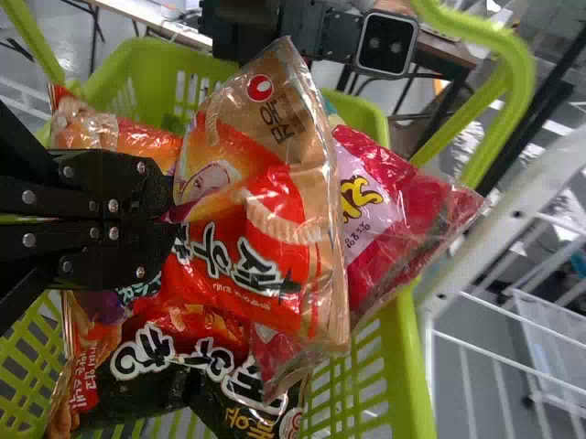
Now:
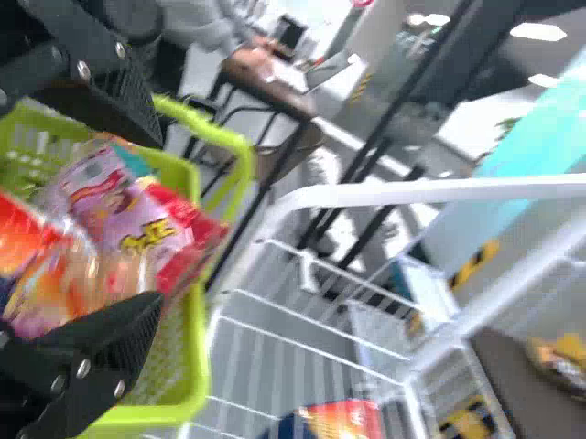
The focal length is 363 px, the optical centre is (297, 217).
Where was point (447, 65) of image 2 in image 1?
out of view
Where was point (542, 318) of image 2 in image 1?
out of view
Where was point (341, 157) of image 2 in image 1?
[488, 123]
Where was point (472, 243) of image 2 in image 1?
out of view
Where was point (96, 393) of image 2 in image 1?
on the gripper
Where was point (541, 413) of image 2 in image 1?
out of view
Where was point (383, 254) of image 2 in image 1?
[553, 234]
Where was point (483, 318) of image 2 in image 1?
out of view
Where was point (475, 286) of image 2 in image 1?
out of view
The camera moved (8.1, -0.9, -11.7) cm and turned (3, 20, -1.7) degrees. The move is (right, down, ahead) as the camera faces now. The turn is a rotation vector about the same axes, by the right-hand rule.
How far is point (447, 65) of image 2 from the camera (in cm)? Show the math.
Same point in image 1: out of view, so can't triangulate
Depth by eye: about 159.1 cm
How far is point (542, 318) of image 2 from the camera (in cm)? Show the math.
Same point in image 1: out of view, so can't triangulate
Depth by eye: about 132.5 cm
